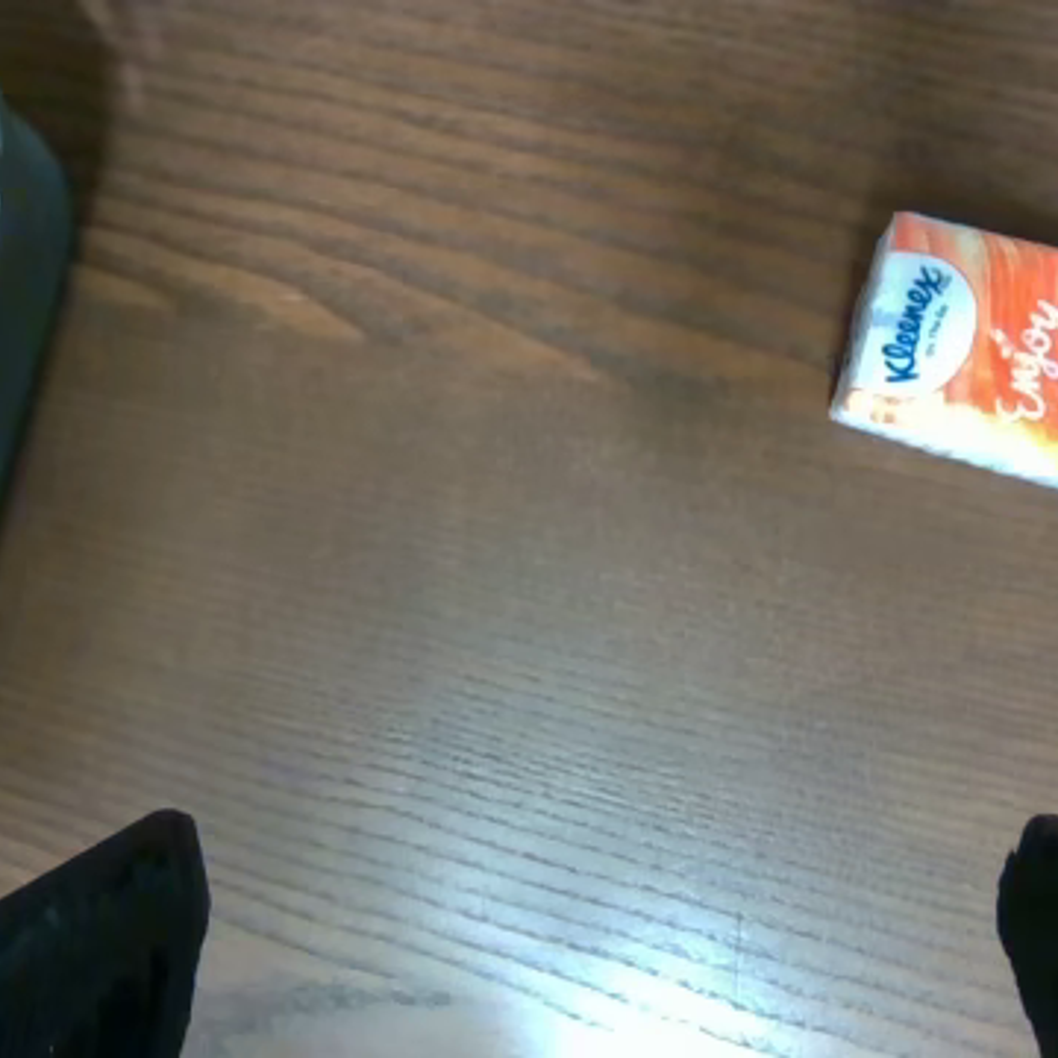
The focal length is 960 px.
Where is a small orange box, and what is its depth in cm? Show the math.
Pixel: (1012, 333)
Edges: (983, 465), (1039, 249)
Size in pixels = sqrt((1039 - 983)^2 + (465 - 249)^2) = 223 px
Actual size: about 5.4 cm
Distance from the camera = focal length * actual size / size in pixels = 960 * 5.4 / 223 = 23.2 cm
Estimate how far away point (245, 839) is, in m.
0.285
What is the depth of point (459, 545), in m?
0.277
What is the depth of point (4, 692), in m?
0.292
